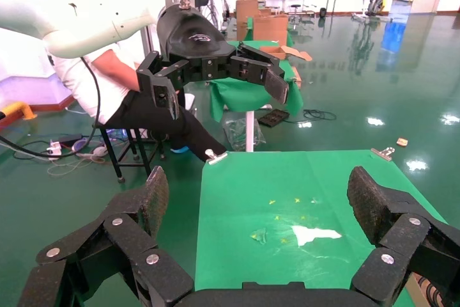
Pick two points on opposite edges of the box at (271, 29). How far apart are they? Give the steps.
Physical size: about 43.5 cm
Endpoints: (253, 29), (287, 29)
Size in pixels = 287 - 253 = 34 px
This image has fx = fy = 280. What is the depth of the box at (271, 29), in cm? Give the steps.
Depth = focal length * physical size / size in pixels = 280 * 43.5 / 34 = 358.2 cm
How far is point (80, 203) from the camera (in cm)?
163.9
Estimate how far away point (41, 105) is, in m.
2.561
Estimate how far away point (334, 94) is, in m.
3.041
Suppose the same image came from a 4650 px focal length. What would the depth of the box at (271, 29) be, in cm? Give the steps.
Depth = focal length * physical size / size in pixels = 4650 * 43.5 / 34 = 5949.3 cm
